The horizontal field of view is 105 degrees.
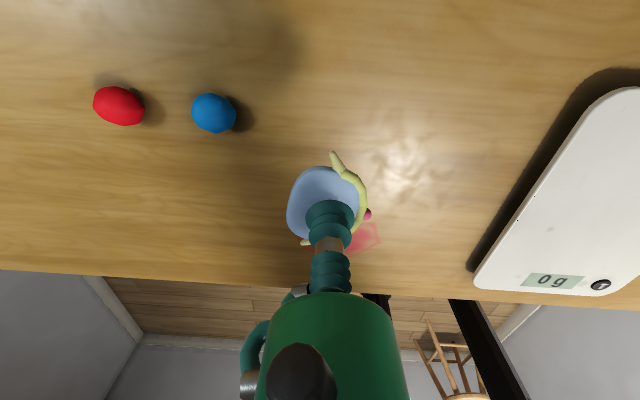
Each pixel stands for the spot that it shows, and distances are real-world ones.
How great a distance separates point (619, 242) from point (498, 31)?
24.3cm

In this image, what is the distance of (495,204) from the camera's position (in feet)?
0.778

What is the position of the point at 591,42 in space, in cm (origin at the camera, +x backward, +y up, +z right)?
(-16.0, 10.3, 17.7)

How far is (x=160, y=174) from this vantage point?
0.229 m

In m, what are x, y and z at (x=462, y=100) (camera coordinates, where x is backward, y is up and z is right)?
(-0.183, 0.074, 0.106)

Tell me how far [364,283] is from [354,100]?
0.227 metres

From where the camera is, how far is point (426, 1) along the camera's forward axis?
150 millimetres

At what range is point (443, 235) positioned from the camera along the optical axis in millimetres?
263

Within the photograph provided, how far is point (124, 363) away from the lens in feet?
6.027

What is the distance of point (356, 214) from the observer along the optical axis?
12.4 cm

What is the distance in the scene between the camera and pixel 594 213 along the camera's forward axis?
8.57 inches

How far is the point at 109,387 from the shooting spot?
1.711 metres

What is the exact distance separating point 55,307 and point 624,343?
2765 mm

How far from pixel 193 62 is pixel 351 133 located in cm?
12.6

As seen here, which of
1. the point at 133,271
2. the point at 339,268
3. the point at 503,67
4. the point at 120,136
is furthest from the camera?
the point at 133,271

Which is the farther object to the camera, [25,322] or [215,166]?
[25,322]

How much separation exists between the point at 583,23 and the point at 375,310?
0.223 m

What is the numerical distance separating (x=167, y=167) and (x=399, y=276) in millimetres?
281

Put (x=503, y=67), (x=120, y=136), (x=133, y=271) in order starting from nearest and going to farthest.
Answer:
(x=503, y=67)
(x=120, y=136)
(x=133, y=271)

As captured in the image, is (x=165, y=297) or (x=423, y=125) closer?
(x=423, y=125)

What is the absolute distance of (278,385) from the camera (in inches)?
1.70

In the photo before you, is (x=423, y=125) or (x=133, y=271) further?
(x=133, y=271)

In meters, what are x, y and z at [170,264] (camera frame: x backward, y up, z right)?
(-0.305, -0.080, -0.186)
